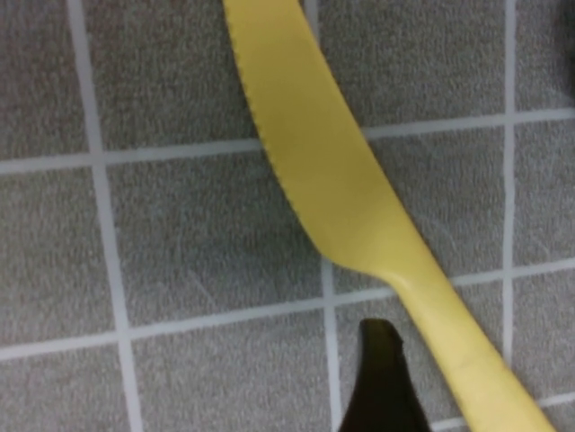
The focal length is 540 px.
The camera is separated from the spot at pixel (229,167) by 121 mm.
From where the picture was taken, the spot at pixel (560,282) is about 147 mm away.
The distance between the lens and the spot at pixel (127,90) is 113 mm.
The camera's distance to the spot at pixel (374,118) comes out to 127 mm.
